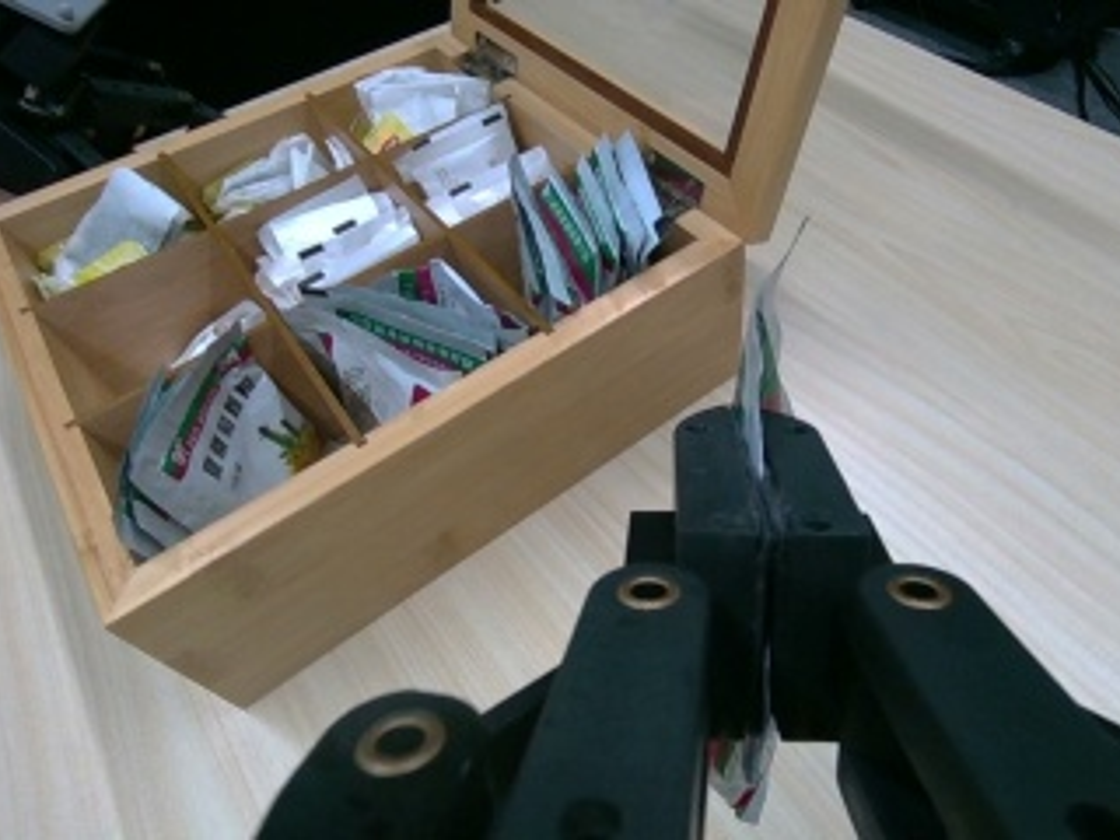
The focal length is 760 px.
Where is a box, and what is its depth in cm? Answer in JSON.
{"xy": [257, 596], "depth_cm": 23.0}
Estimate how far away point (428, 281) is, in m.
0.285
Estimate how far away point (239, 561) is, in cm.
21.6
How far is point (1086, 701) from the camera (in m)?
0.249
